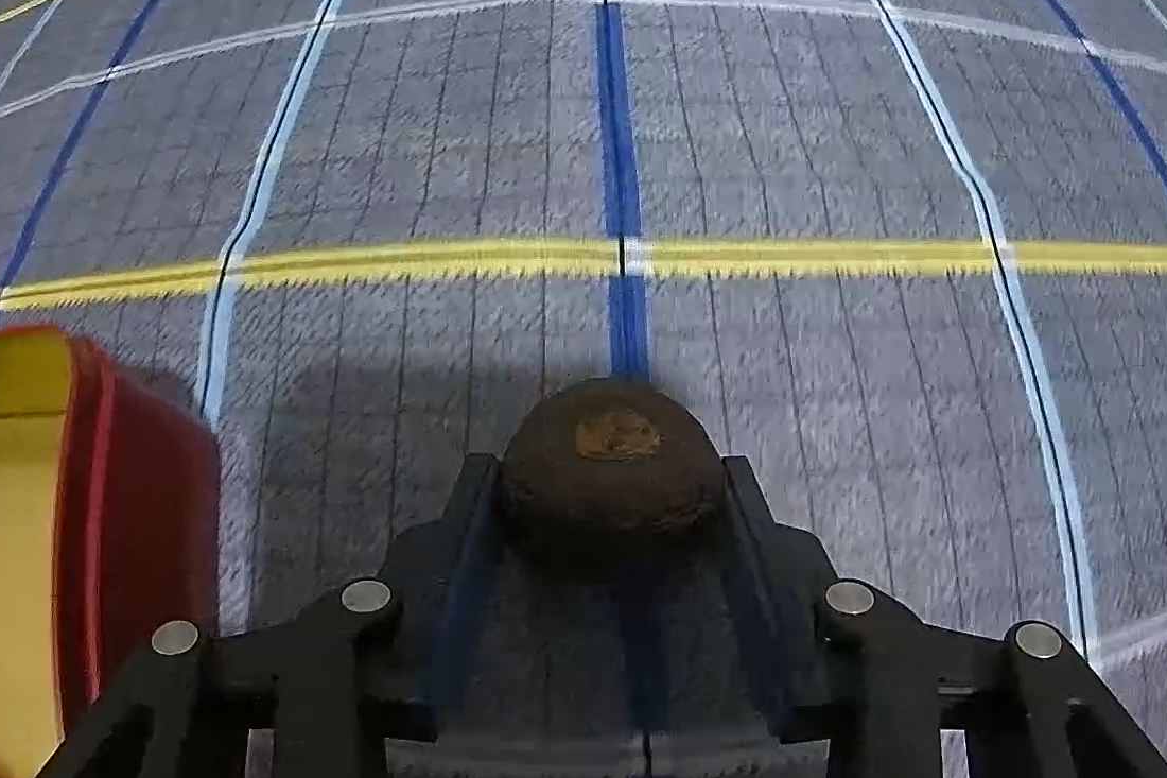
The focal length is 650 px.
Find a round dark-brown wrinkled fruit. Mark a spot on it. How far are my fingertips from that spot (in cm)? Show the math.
Where the fingertips would meet: at (601, 470), depth ≈ 13.1 cm
Round dark-brown wrinkled fruit: at (610, 472), depth ≈ 10.0 cm
Forward = object depth - fingertip depth = 10.0 - 13.1 = -3.1 cm
Right of the fingertips ≈ 0.1 cm
Down from the fingertips ≈ -0.8 cm
Distance = sqrt(forward^2 + right^2 + down^2) = sqrt((-3.1)^2 + 0.1^2 + (-0.8)^2) = 3.2 cm
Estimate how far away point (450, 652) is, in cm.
7.1
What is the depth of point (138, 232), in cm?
16.1
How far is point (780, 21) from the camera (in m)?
0.20
